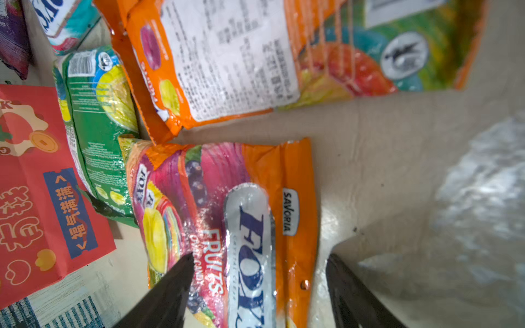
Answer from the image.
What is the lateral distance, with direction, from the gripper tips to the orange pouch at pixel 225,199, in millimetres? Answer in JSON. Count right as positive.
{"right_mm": -17}

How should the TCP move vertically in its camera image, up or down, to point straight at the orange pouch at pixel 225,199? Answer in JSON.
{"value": "up"}

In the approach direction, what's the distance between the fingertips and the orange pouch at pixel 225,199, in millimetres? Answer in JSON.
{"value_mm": 16}

